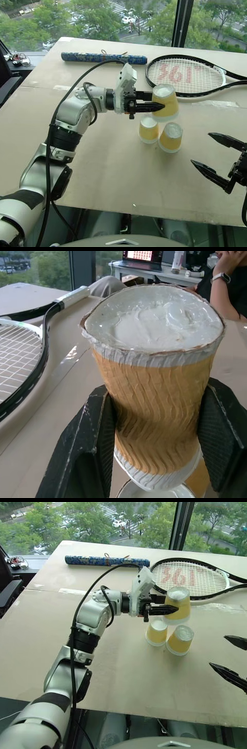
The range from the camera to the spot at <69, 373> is 12.8 inches.
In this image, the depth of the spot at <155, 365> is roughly 2.6 inches.
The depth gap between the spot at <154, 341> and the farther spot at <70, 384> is 9.3 inches.
